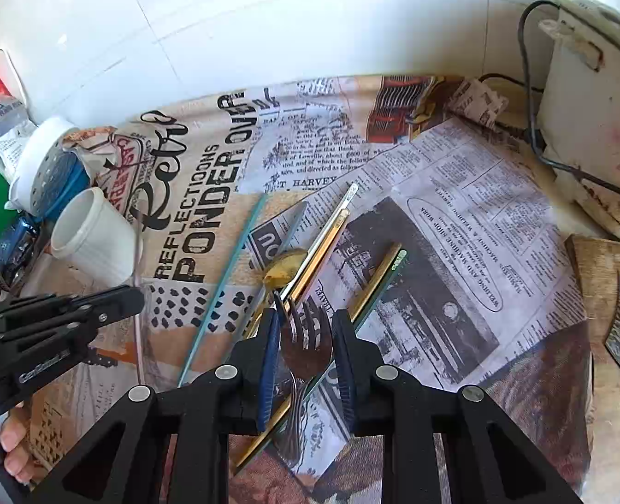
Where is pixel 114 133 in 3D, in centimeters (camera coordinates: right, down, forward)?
(-34.0, -20.8, 37.9)

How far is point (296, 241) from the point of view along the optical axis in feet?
0.877

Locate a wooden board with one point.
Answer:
(594, 275)

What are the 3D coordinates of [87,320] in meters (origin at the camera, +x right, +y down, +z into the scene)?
(-0.120, 0.038, 0.116)

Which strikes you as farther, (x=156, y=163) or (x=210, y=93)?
(x=156, y=163)

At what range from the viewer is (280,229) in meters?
0.278

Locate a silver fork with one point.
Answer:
(305, 350)

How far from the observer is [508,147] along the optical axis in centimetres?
27.5

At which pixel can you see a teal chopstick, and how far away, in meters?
(218,291), 0.256 meters

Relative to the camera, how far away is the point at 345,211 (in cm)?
26.7

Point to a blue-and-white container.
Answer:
(47, 165)

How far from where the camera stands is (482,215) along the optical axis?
0.238 m

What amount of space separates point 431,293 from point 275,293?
0.128 meters

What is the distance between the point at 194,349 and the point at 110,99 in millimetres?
449

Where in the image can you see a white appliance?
[605,119]

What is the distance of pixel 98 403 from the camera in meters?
0.215

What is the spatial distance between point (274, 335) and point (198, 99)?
14.79 inches

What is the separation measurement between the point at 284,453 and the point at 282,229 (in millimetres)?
201

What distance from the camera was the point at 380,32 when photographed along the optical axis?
0.872 ft

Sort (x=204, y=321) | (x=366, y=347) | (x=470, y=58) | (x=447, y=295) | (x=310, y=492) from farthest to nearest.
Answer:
(x=470, y=58) > (x=204, y=321) > (x=447, y=295) > (x=310, y=492) > (x=366, y=347)

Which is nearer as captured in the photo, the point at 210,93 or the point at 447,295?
the point at 447,295

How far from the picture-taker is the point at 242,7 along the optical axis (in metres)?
0.246
